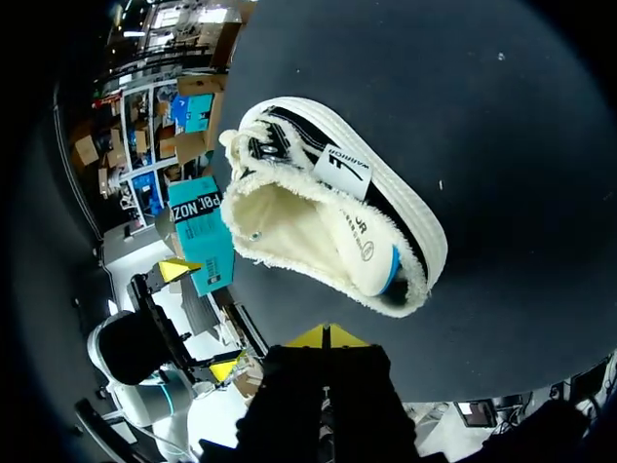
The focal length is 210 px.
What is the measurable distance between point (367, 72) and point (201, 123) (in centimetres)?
145.8

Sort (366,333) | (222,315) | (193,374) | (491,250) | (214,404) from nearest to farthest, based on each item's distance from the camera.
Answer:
(491,250)
(193,374)
(366,333)
(222,315)
(214,404)

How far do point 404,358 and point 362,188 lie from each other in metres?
0.20

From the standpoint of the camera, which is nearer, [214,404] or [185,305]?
[214,404]

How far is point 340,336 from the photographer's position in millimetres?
88

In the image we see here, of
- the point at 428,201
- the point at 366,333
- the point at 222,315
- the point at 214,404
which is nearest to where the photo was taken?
the point at 428,201

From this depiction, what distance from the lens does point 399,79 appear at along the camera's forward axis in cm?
11.1

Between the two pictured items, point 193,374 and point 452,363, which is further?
point 193,374

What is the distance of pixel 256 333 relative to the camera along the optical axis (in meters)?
1.22

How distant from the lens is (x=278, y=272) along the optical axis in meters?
0.37

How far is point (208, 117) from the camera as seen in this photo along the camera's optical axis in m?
1.16

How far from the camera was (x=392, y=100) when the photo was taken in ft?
0.41

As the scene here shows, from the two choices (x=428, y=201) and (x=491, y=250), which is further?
(x=428, y=201)

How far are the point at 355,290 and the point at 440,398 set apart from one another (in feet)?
0.64

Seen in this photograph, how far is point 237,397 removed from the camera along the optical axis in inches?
81.85

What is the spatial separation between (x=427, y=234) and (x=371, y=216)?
3.9cm

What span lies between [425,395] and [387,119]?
30.7 centimetres

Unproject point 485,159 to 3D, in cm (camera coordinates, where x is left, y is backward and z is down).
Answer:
(-10.9, -8.6, -4.9)

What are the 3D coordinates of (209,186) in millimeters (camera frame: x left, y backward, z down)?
(285, -529, -131)

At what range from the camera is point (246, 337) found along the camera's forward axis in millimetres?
1225

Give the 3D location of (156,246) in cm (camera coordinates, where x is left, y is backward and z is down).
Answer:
(284.8, -304.8, 20.8)

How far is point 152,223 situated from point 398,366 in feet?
13.73

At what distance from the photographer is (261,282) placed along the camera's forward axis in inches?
18.09
